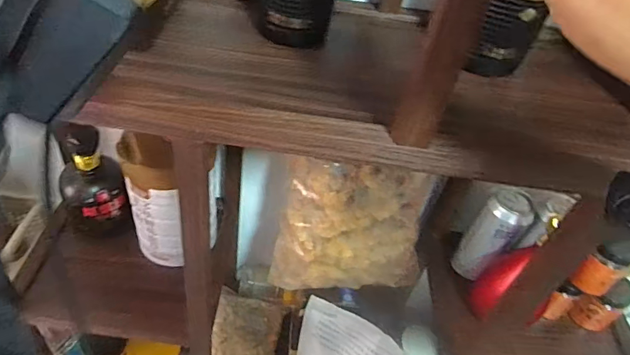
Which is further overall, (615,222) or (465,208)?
(465,208)

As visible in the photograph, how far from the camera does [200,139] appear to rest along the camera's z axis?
36.8 centimetres

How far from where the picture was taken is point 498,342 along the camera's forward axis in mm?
627

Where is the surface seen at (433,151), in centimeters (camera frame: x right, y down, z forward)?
(9.0, -2.0, 36.5)

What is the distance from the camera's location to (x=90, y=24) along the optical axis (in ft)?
0.547

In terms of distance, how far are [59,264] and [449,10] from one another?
630 mm

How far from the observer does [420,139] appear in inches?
14.16

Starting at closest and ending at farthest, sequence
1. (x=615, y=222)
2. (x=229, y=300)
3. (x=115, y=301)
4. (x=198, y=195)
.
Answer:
(x=615, y=222)
(x=198, y=195)
(x=115, y=301)
(x=229, y=300)

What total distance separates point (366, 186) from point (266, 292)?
42.7 cm

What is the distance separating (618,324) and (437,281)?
0.257m

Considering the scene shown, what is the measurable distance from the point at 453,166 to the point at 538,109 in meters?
0.129

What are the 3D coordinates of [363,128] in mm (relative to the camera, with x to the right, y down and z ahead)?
(37, -39, 370)

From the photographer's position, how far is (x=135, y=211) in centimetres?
63.2

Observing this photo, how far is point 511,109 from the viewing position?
0.450m

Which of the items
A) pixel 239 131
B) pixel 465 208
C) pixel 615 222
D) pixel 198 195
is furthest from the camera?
pixel 465 208

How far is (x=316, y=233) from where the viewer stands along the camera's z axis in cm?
64.0

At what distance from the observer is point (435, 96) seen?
0.332 meters

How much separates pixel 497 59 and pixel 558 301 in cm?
43.3

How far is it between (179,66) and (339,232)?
12.52 inches

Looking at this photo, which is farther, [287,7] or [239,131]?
[287,7]

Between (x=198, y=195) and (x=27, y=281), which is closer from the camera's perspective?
(x=198, y=195)

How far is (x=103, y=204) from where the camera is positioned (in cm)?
65.6

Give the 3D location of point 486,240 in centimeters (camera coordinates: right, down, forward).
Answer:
(25.3, 9.3, 70.7)
